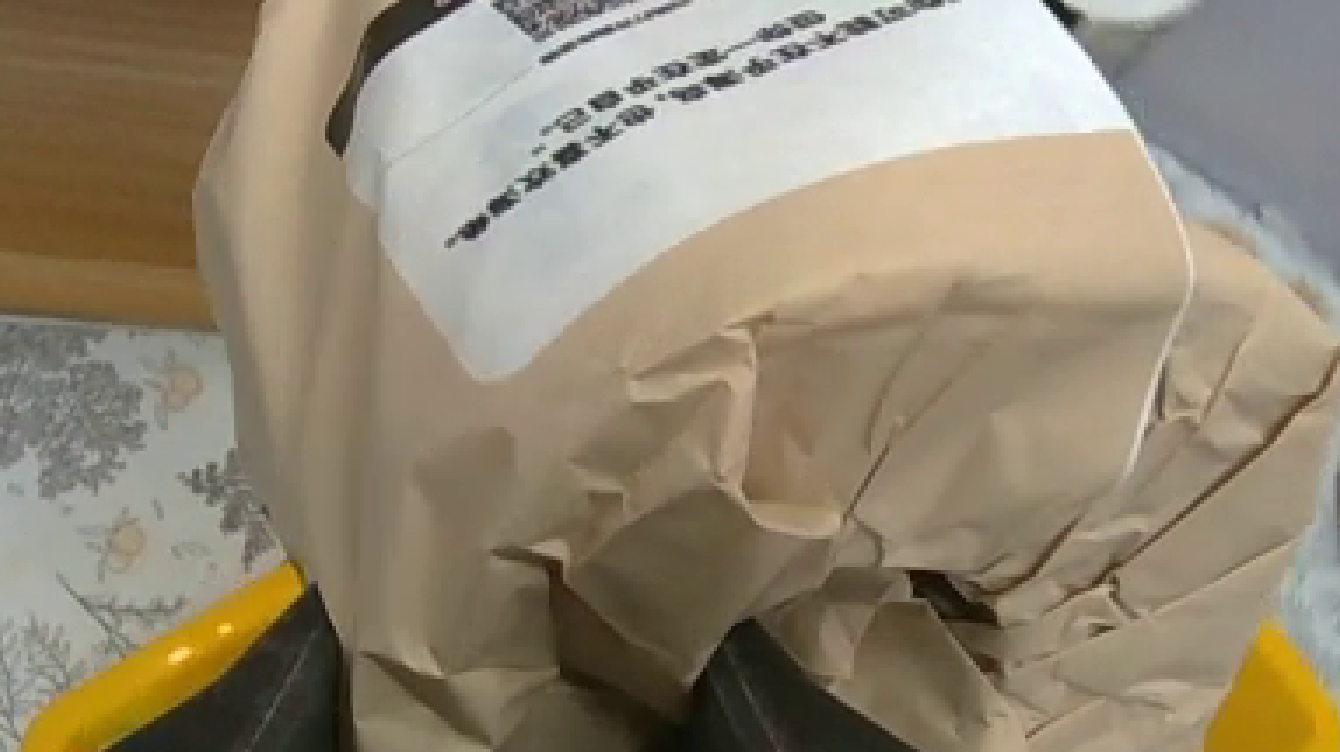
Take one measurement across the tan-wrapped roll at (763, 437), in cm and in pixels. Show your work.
Physical span ≈ 9.2 cm
Edges: (308, 574), (1280, 283)
Span in pixels = √((1280 − 308)² + (574 − 283)²) = 1015 px
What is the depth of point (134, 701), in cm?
38.6
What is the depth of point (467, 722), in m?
0.116
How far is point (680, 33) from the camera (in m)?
0.130
